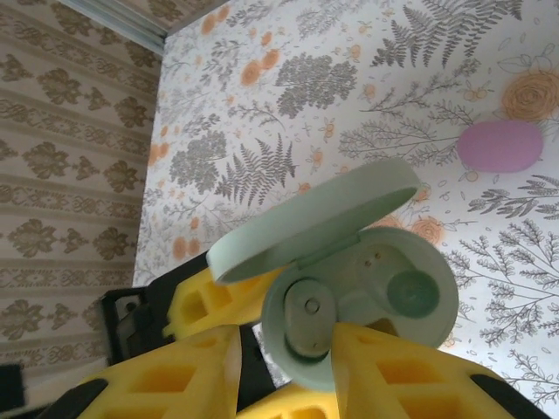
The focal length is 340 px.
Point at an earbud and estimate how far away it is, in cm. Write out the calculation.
Position in the image: (309, 303)
Opposite edges: (310, 278), (310, 357)
Apparent span = 357 - 278 = 79 px
Actual span ≈ 2.2 cm
Distance from the camera = focal length × actual span / apparent span = 340 × 2.2 / 79 = 9.5 cm
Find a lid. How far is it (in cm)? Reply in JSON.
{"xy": [317, 218], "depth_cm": 7.4}
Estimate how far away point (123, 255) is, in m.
0.72
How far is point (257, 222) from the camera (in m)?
0.08
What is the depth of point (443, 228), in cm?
31.3
